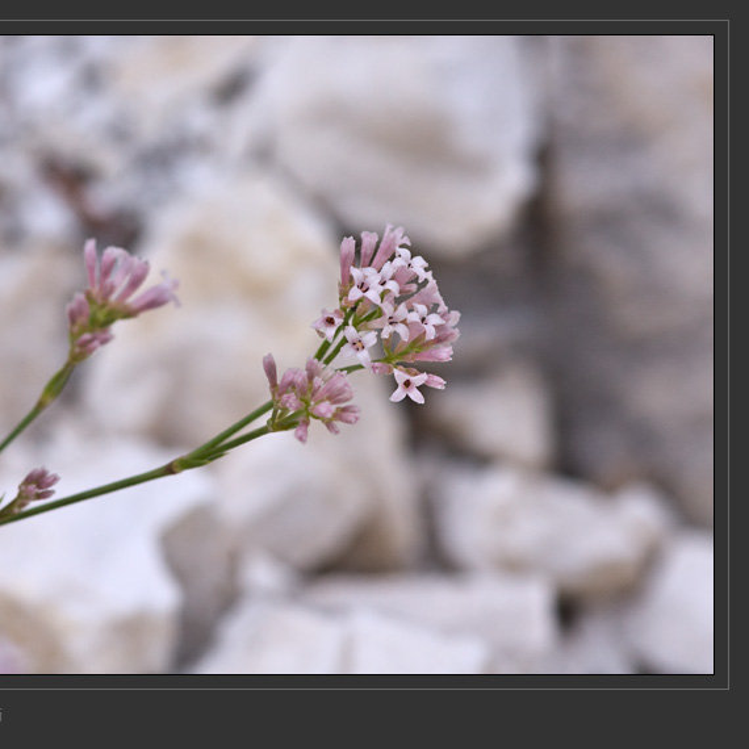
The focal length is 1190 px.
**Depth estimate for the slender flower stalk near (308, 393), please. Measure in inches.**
4.9 in.

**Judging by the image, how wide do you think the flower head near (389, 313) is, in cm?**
1.3 cm.

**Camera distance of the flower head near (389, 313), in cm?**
12.3 cm.

